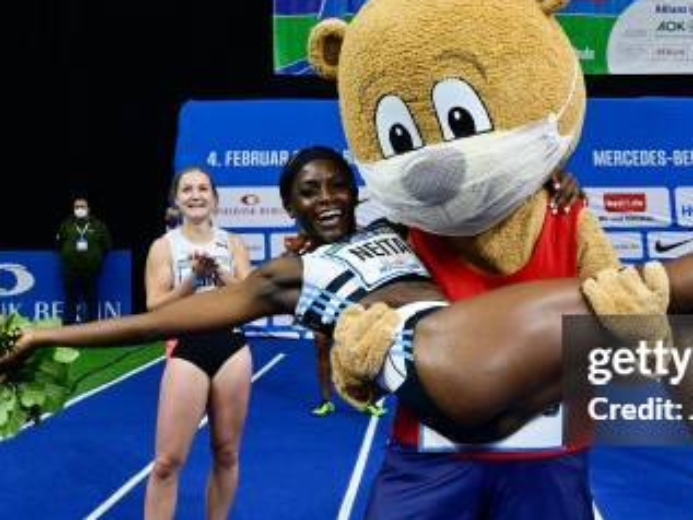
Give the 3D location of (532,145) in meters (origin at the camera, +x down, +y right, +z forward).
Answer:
(-0.23, 0.37, 1.88)

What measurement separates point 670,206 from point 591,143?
3.79 ft

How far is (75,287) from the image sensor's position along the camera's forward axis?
12.5 m

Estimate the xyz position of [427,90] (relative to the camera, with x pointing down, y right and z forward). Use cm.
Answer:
(-34, 16, 190)

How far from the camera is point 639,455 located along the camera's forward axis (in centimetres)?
664

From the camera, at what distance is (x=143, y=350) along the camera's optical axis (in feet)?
39.7

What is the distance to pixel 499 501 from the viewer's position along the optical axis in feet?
6.48

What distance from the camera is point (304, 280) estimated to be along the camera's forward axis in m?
2.02

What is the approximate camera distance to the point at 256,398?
891 centimetres

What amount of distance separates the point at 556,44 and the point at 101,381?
335 inches

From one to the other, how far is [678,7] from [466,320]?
33.4 feet

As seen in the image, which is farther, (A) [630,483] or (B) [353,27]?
(A) [630,483]

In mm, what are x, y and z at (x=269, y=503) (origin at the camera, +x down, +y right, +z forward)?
(1402, -431, 5629)

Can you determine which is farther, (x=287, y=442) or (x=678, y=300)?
(x=287, y=442)

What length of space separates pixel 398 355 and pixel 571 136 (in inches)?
24.1

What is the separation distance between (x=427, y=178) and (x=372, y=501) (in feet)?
2.33

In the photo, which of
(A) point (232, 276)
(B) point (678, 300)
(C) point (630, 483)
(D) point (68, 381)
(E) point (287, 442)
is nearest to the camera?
(B) point (678, 300)

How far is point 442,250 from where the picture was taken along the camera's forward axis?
6.79 ft

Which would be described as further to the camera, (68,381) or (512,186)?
(68,381)

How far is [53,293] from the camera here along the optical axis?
12.7 meters

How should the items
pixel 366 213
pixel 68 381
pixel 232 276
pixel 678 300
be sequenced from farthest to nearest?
pixel 366 213, pixel 232 276, pixel 68 381, pixel 678 300

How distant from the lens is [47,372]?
8.26ft

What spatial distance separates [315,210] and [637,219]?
342 inches
